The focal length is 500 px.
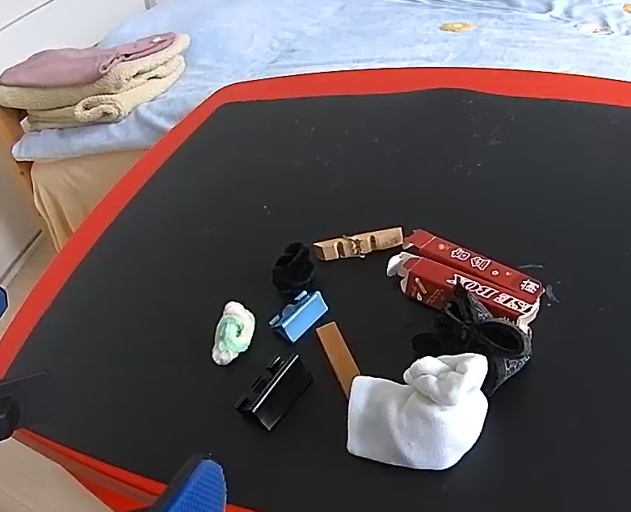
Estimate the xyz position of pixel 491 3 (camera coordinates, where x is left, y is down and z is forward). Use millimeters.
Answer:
(-371, -602, 1003)

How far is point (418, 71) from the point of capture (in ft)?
1.840

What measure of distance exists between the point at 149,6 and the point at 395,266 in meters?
2.044

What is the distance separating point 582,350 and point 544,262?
7.2cm

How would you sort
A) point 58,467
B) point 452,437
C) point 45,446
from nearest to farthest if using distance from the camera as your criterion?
1. point 452,437
2. point 45,446
3. point 58,467

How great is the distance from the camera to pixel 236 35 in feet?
3.335

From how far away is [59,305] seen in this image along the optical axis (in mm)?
384

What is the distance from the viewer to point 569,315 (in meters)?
0.254

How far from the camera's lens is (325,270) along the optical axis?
1.084 feet

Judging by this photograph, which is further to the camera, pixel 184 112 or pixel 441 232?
pixel 184 112

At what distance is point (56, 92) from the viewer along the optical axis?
0.836 m

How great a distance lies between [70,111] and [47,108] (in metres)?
0.092

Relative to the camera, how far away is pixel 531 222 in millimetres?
320

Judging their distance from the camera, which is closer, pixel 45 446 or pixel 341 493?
pixel 341 493

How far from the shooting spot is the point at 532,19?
87.6 cm

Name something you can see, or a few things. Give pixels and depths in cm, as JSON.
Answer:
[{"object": "black crumpled sock", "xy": [481, 332], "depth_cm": 22.2}]

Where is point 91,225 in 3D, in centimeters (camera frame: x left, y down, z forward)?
(22.8, -3.6, 46.8)

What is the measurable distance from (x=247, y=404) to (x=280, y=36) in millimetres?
939
